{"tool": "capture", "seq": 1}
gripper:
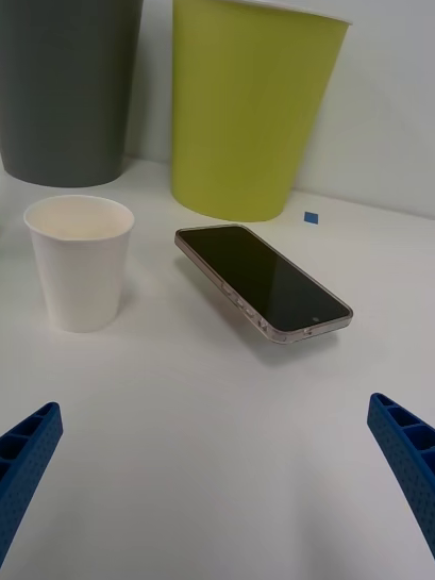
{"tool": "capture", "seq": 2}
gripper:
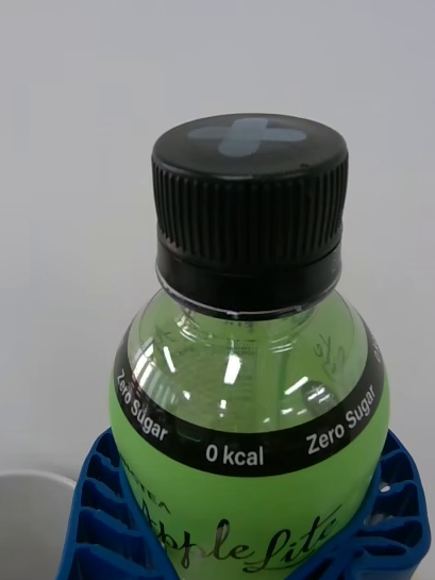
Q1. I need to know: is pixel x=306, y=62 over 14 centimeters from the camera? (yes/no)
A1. yes

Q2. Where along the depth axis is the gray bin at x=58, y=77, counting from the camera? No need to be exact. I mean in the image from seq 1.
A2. ~45 centimeters

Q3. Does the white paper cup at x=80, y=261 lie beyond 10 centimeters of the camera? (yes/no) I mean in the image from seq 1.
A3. yes

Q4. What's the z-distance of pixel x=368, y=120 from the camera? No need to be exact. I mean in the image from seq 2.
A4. ~25 centimeters

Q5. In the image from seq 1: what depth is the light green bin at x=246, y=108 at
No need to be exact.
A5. ~44 centimeters

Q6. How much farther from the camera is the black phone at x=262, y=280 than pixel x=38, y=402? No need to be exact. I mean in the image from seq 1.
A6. ~9 centimeters

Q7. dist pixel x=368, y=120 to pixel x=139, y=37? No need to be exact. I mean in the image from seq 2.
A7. ~15 centimeters

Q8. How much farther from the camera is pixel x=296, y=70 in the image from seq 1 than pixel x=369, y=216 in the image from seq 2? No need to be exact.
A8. 17 centimeters

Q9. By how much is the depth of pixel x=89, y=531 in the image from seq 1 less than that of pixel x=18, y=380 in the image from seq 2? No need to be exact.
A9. 17 centimeters

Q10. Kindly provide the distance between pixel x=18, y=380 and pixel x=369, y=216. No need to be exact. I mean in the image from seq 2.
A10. ~31 centimeters

